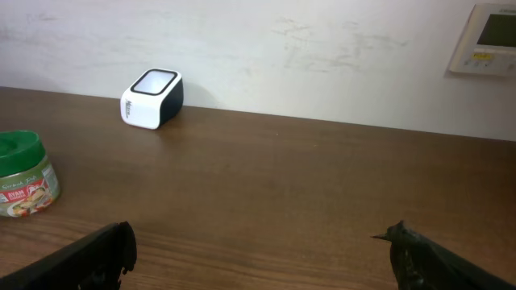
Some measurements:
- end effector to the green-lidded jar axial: 176 millimetres
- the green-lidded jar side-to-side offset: left 259 millimetres
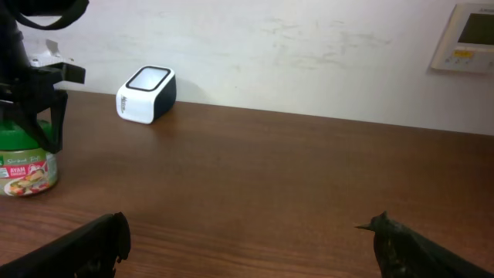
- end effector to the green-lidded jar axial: 184 millimetres
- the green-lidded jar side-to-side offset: left 261 millimetres
